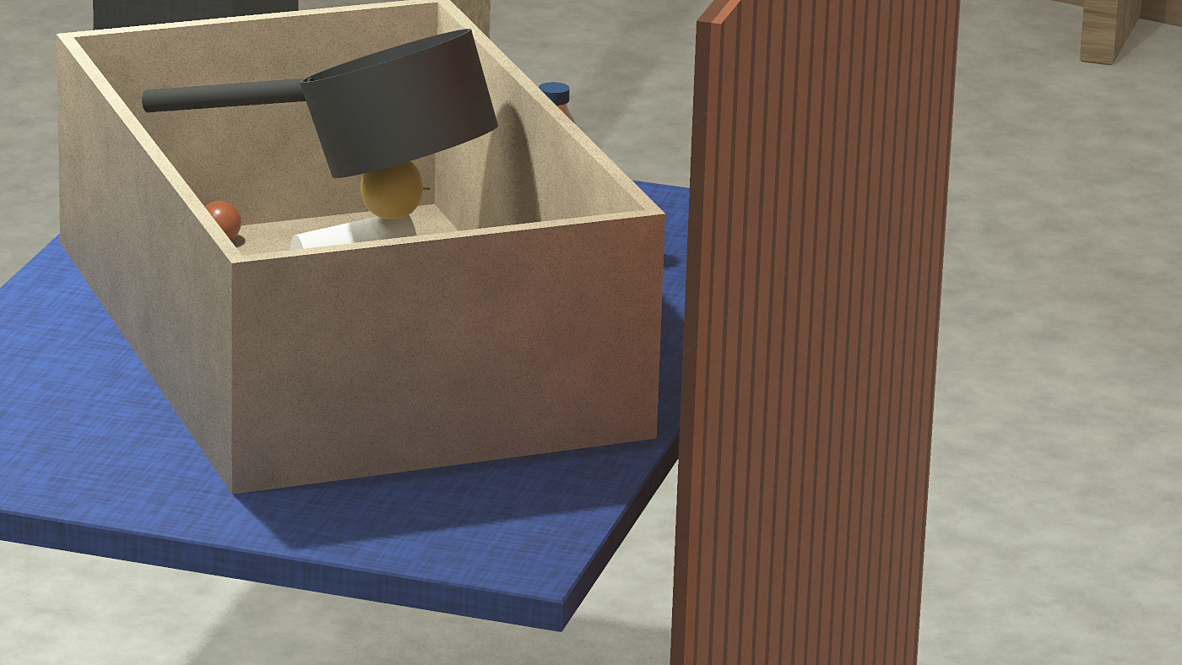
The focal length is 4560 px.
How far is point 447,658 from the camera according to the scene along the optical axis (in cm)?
524.6

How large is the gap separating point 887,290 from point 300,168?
612mm

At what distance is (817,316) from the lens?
4.098 m

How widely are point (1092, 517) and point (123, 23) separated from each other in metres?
1.400

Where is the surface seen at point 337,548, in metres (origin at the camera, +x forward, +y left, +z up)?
(3.912, 0.217, -0.186)

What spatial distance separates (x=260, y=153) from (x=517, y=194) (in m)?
0.305

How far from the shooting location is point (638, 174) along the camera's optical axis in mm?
6651

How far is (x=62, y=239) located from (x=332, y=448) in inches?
23.61

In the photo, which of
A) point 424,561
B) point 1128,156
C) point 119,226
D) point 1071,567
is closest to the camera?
point 424,561

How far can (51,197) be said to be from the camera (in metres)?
6.500

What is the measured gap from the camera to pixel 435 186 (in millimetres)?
4624

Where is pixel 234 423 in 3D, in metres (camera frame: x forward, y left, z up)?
(3.978, 0.311, -0.079)

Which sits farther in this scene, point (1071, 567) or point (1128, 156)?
point (1128, 156)

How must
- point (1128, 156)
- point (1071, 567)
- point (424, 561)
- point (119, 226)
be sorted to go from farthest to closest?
1. point (1128, 156)
2. point (1071, 567)
3. point (119, 226)
4. point (424, 561)

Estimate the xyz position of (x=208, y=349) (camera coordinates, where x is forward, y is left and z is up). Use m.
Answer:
(4.022, 0.337, -0.015)

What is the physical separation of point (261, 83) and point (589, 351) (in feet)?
1.600

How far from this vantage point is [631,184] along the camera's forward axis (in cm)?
411.2

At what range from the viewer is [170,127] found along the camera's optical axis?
177.01 inches

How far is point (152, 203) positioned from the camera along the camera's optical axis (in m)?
4.151

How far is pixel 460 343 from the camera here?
4.027m

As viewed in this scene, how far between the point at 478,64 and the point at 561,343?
0.361 m

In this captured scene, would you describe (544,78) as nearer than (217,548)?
No

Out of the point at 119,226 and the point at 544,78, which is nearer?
the point at 119,226
